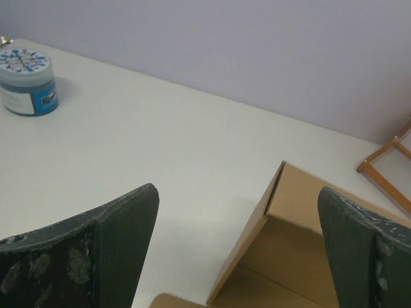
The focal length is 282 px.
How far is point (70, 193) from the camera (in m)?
0.34
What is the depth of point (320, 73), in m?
0.54
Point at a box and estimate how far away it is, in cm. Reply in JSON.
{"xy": [299, 215], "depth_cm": 20.8}
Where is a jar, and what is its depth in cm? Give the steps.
Position in the image: (25, 81)
Edges: (17, 46), (31, 116)
Span in pixels = √((31 - 17)² + (116 - 46)²) = 71 px
Actual span ≈ 9.5 cm
Depth = focal length · actual span / span in pixels = 282 · 9.5 / 71 = 37.7 cm
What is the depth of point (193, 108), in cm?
52.3
